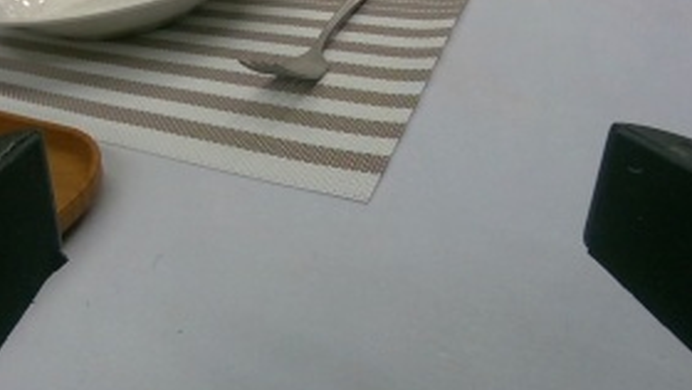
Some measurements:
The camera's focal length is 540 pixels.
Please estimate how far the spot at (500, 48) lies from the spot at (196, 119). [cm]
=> 15.4 cm
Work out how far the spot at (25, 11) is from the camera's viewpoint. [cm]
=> 31.7 cm
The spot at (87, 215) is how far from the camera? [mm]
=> 191 mm
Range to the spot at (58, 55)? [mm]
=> 291 mm
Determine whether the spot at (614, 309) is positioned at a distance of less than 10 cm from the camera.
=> No
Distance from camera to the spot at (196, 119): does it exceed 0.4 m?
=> No
